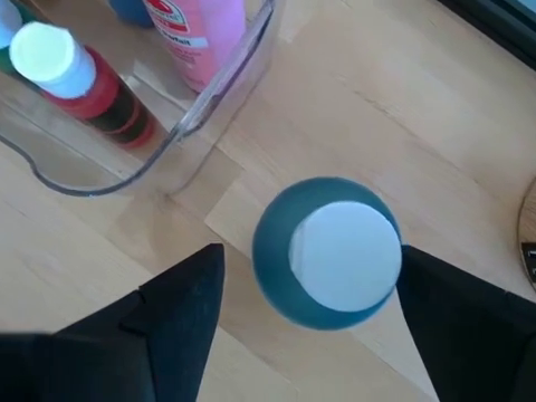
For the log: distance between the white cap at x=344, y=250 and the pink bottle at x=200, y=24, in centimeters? 13.3
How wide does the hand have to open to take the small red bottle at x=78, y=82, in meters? 0.032
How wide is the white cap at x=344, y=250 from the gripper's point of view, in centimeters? 2.8
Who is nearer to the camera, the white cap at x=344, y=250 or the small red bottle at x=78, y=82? white cap
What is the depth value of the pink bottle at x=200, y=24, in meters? 0.168
